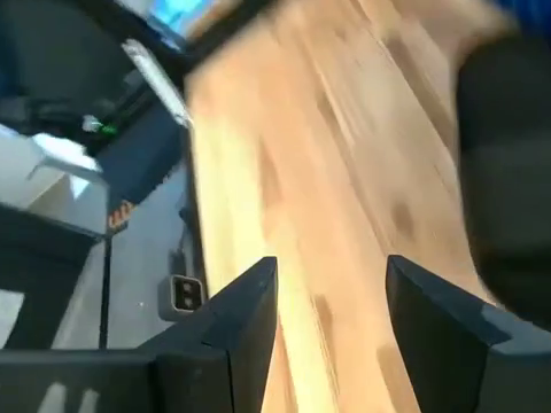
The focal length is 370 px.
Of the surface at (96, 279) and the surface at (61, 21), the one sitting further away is the surface at (96, 279).
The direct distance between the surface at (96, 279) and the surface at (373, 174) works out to 2.192 meters.
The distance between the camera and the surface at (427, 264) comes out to 0.313 meters.
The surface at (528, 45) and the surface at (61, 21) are 1.272 meters apart.
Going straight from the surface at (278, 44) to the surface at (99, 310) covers 1.962 meters.
